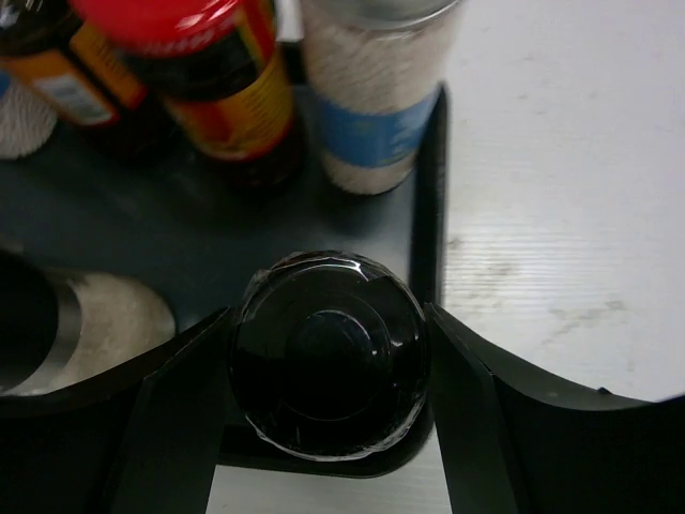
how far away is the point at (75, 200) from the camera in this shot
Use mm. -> 260 mm
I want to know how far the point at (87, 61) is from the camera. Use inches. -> 7.3 in
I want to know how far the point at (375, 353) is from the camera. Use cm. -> 11.7 cm
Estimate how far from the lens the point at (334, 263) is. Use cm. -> 12.3 cm
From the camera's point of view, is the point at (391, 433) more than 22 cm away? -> No
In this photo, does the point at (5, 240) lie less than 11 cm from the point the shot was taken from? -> No
